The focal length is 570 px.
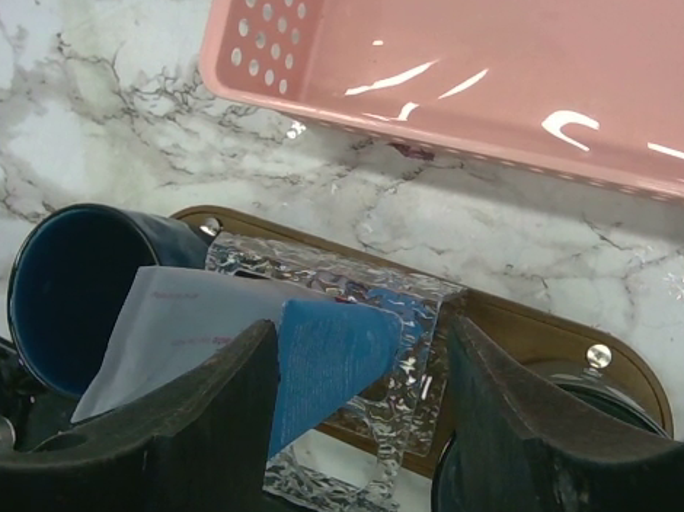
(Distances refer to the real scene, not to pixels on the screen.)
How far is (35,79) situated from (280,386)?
0.374m

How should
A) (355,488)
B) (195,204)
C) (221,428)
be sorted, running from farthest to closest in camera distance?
(195,204) > (355,488) > (221,428)

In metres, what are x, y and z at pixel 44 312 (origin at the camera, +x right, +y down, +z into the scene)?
(-0.145, 0.027, 0.288)

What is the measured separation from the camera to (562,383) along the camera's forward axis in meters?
0.197

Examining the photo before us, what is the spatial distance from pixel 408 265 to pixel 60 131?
26.8 centimetres

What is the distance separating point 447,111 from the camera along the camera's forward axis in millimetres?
318

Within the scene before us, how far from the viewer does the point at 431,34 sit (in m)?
0.322

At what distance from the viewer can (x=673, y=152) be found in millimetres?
277

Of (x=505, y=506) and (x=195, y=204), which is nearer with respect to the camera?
(x=505, y=506)

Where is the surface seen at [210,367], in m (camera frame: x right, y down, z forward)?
(-0.025, 0.021, 0.111)

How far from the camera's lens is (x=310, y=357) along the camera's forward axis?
0.165m

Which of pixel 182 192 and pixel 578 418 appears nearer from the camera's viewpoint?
pixel 578 418

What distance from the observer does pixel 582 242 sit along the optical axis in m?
0.293

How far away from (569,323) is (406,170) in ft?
0.406

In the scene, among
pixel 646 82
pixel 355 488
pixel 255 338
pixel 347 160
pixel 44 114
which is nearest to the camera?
pixel 255 338

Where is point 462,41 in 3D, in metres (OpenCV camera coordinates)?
(0.067, -0.121, 0.316)

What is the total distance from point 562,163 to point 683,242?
0.345ft

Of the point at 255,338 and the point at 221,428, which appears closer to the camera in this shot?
the point at 221,428

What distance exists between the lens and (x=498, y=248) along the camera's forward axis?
0.309 m

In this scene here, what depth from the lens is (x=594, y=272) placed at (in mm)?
291

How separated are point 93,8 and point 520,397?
42.3 centimetres

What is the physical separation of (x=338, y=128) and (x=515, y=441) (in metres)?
0.286

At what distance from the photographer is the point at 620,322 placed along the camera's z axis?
28.6cm
